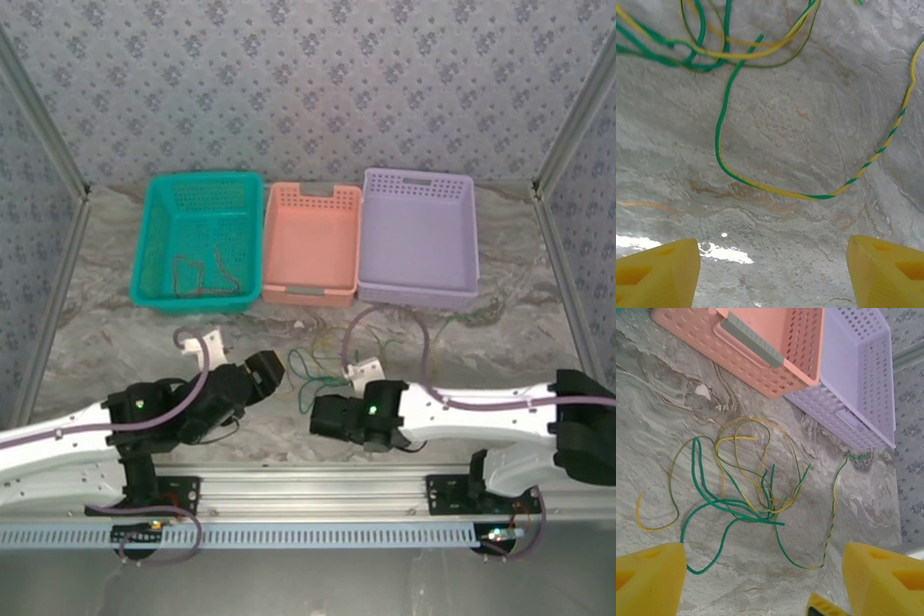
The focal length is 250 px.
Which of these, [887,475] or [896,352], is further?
[896,352]

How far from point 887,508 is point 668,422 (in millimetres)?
540

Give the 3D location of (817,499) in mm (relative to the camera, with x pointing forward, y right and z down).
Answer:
(427, 80, 62)

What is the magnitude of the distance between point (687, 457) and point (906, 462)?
0.678 metres

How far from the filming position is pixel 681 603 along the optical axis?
24.2 cm

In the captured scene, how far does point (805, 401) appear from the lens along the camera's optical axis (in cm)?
40.8

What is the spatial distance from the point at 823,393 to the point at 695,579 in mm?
297

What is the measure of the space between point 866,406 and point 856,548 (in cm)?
54.2

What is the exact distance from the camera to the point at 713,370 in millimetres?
323

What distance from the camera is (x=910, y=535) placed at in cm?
68.6

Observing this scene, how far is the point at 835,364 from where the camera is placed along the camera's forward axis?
55.5 centimetres

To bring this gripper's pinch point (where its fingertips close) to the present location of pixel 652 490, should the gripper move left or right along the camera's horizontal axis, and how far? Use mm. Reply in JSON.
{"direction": "left", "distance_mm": 113}

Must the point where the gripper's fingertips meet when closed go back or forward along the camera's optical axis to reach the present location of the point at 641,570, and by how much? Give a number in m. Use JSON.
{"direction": "back", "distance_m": 0.024}

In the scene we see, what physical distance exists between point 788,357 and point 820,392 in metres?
0.085

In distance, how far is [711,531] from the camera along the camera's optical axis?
27.9 centimetres

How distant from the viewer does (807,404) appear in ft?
1.367

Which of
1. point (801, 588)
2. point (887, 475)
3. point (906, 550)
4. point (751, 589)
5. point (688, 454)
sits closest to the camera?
point (906, 550)

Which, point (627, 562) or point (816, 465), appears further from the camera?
point (816, 465)

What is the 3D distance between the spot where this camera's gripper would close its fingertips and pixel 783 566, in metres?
0.275

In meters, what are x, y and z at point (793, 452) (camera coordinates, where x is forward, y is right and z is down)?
(0.404, 0.037, -0.015)

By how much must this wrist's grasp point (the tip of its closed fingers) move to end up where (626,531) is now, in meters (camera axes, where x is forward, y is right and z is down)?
(0.127, -0.128, 0.028)

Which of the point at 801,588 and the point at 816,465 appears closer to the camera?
the point at 801,588

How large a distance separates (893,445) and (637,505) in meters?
0.444

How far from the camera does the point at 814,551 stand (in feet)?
1.300

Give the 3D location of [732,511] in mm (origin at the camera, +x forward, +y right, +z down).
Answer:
(300, -46, 60)

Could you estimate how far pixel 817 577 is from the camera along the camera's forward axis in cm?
38.8

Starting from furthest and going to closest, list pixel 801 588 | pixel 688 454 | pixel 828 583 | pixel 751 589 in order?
pixel 828 583
pixel 801 588
pixel 751 589
pixel 688 454
